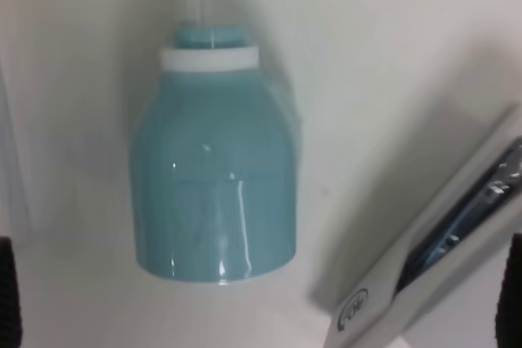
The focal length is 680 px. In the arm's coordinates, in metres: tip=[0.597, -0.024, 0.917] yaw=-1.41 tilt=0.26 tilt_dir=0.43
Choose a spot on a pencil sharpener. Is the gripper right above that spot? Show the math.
Pencil sharpener: at (210, 183)
Going straight down, the gripper lands at: (277, 163)
Gap right in the picture ≈ -0.021 m
Gap up in the picture ≈ -0.004 m
Picture right, in the arm's axes = (cos(yaw), sin(yaw)) = (cos(-1.41), sin(-1.41)) = (0.160, -0.987)
Picture up, in the arm's axes = (-sin(yaw), cos(yaw)) = (0.987, 0.160)
Move = gap right · picture right + gap up · picture up = -0.021 · (0.160, -0.987) + (-0.004) · (0.987, 0.160) = (-0.007, 0.020) m
Target = tip + move = (0.597, -0.024) + (-0.007, 0.020) = (0.590, -0.004) m
Length of the move = √((-0.007)² + 0.020²) = 0.021 m
Lined up (within 0.02 m)? 0.021 ≥ 0.02, so no
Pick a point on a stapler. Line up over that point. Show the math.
Stapler: at (471, 273)
Going straight down, the gripper lands at: (277, 163)
Gap right in the picture ≈ 0.067 m
Gap up in the picture ≈ -0.040 m
Picture right, in the arm's axes = (cos(yaw), sin(yaw)) = (cos(-1.41), sin(-1.41)) = (0.160, -0.987)
Picture up, in the arm's axes = (-sin(yaw), cos(yaw)) = (0.987, 0.160)
Move = gap right · picture right + gap up · picture up = 0.067 · (0.160, -0.987) + (-0.040) · (0.987, 0.160) = (-0.029, -0.073) m
Target = tip + move = (0.597, -0.024) + (-0.029, -0.073) = (0.568, -0.097) m
Length of the move = √((-0.029)² + (-0.073)²) = 0.079 m
Lined up to begin with (within 0.02 m)? 0.079 ≥ 0.02, so no
